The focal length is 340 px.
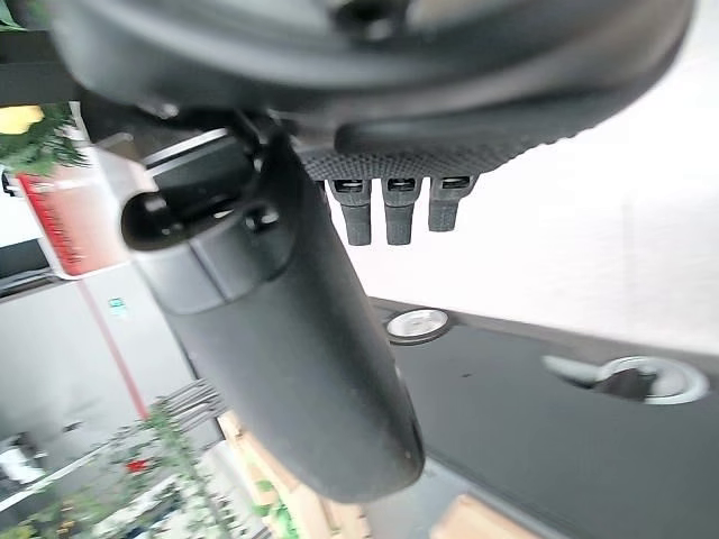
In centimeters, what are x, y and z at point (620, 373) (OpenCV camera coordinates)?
(42.8, 15.4, 54.4)

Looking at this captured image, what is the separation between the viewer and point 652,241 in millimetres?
526

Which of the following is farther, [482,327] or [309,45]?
[482,327]

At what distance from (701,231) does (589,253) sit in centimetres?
14.7

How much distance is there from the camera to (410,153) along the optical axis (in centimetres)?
6.7

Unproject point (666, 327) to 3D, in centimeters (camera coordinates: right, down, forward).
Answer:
(51.2, 8.2, 55.2)

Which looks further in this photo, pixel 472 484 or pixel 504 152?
pixel 472 484

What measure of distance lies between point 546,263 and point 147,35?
73.3cm

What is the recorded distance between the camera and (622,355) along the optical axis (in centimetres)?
57.6

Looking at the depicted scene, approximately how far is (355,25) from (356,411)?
64 mm

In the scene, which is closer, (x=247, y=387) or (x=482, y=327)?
(x=247, y=387)

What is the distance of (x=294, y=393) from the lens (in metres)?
0.06

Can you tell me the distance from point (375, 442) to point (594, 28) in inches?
3.03

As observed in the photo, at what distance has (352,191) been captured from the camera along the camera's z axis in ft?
0.42

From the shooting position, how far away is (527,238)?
667mm

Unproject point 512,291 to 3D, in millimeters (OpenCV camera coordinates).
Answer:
(342, 29, 737)

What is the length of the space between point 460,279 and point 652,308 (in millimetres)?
362

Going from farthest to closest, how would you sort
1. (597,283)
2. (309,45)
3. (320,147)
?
(597,283), (320,147), (309,45)

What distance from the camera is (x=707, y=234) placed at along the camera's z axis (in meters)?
0.47

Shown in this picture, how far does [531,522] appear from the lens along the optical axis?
39.9 centimetres

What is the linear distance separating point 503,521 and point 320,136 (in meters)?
0.51

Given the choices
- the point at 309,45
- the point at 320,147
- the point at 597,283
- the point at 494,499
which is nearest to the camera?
the point at 309,45

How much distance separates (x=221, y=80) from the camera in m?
0.05
